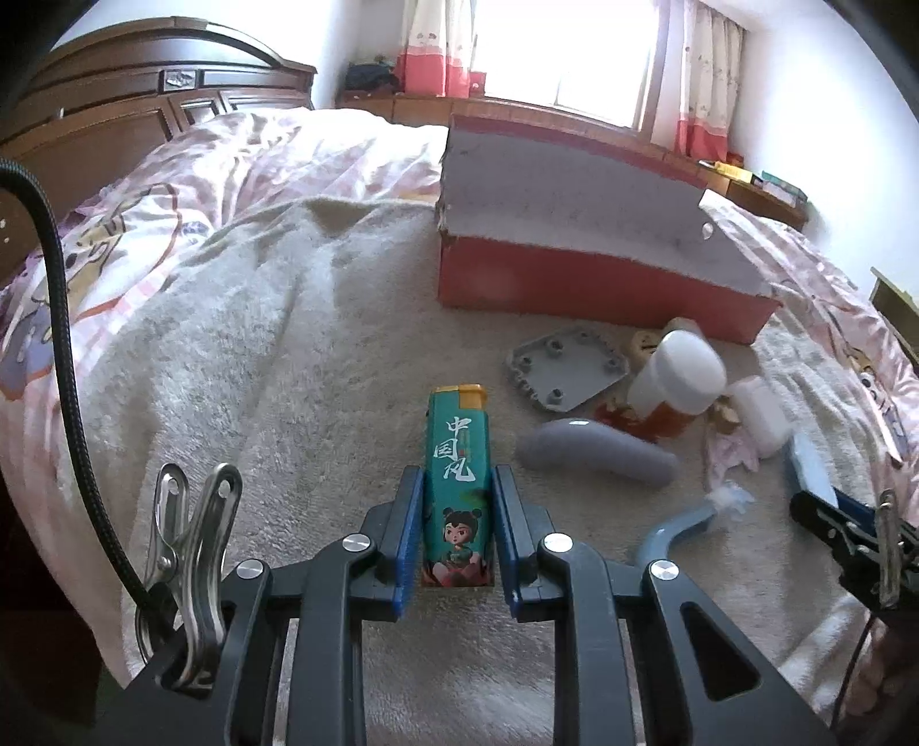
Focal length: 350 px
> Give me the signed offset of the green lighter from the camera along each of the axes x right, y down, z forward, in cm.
(-0.1, 2.7, 11.7)
